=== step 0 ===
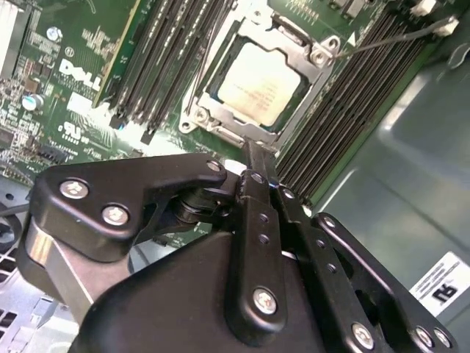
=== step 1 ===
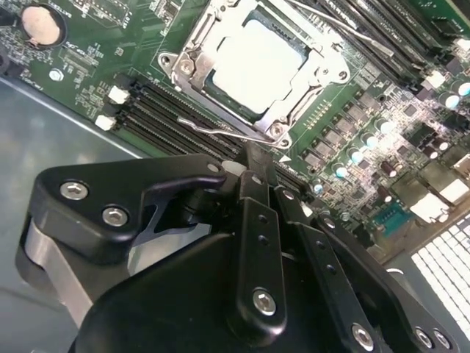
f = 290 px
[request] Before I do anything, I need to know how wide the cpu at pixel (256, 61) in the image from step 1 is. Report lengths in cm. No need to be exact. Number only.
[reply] 5
